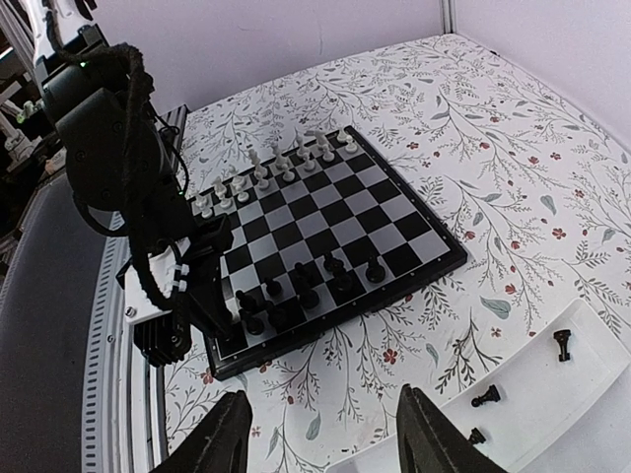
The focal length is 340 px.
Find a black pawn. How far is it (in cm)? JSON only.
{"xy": [376, 271], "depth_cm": 32.1}
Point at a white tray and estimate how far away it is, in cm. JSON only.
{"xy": [546, 393], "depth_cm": 22.1}
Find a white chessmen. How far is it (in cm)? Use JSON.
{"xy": [327, 157], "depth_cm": 45.0}
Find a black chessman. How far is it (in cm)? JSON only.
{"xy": [491, 394], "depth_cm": 22.9}
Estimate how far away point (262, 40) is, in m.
0.71
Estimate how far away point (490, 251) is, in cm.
32.5
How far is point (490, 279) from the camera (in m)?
0.31
